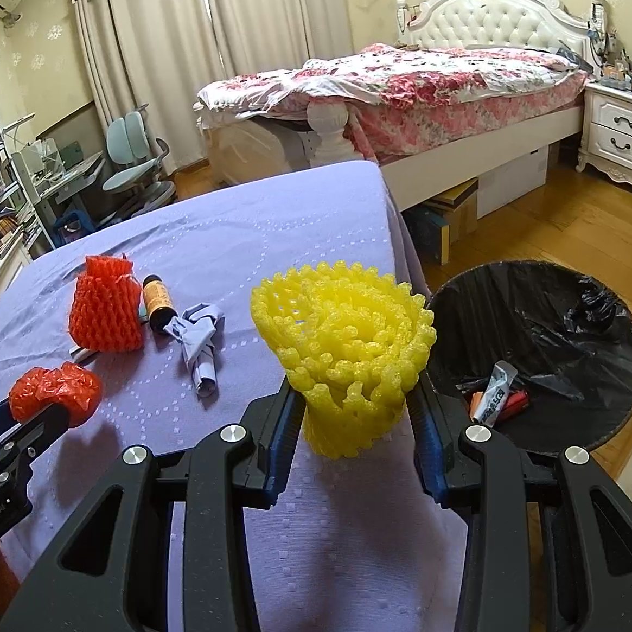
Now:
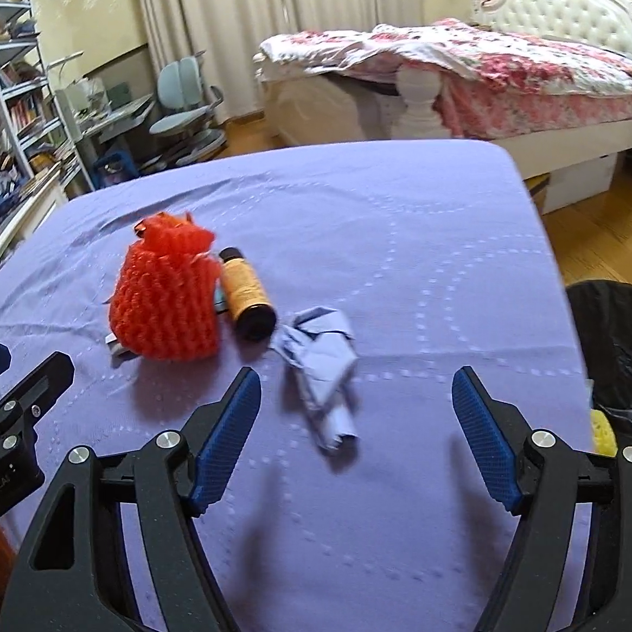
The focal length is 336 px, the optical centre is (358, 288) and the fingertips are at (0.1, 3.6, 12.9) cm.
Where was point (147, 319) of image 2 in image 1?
[91, 321]
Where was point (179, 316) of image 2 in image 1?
[111, 318]
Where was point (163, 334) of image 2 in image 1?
[101, 332]
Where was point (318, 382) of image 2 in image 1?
[189, 346]
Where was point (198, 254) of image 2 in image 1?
[121, 275]
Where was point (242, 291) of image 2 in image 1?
[153, 300]
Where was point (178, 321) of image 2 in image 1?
[110, 322]
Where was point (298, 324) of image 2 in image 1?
[186, 316]
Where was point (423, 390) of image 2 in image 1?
[264, 349]
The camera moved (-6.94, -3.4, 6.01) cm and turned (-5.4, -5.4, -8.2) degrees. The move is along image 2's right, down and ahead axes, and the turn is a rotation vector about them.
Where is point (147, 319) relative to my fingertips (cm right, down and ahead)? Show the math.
In image 1: (91, 321)
Lens distortion: too large to triangulate
Depth: about 13.3 cm
Right of the camera: about -9.8 cm
Down from the camera: about 1.4 cm
Offset = (right, down, depth) - fingertips = (-9.8, 1.4, 13.3) - (0.1, 3.6, 12.9) = (-9.9, -2.2, 0.4) cm
Between the fingers? no
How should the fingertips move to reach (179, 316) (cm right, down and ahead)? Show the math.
In image 1: (111, 318)
Lens distortion: significant, but it mostly cancels in the depth
With the camera's turn undone = (111, 318) rotated by (5.4, 5.4, 8.2) degrees = (157, 254)
Parallax in y = 254 - 316 = -62 px
Pixels from centre = 254 - 288 = -34 px
Depth = (focal length * move down - pixels from centre * move ahead) / parallax = (336 * (-3.4) - (-34) * 6.01) / (-62) = (-1142.4 - (-204.34)) / (-62) = -938.06 / (-62) = 15.1 cm
Right of the camera: about -8.9 cm
Down from the camera: about 1.4 cm
Offset = (right, down, depth) - fingertips = (-8.9, 1.4, 15.1) - (0.1, 3.6, 12.9) = (-9.0, -2.2, 2.2) cm
Between the fingers? no
